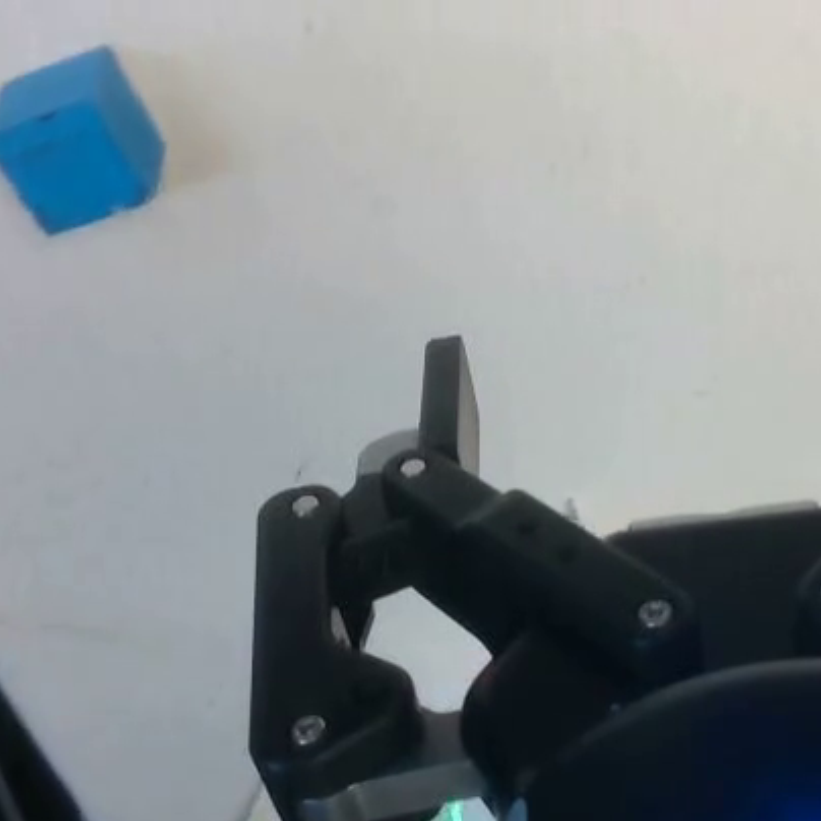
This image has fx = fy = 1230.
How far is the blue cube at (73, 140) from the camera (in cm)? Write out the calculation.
Real span ≈ 6.7 cm
Endpoints: (37, 69), (110, 214)
Span in pixels = √((110 - 37)² + (214 - 69)²) = 162 px
Depth = focal length × real span / span in pixels = 1230 × 6.7 / 162 = 50.9 cm
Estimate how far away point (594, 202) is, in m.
0.595
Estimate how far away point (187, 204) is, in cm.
57.8
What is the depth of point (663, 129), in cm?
57.3
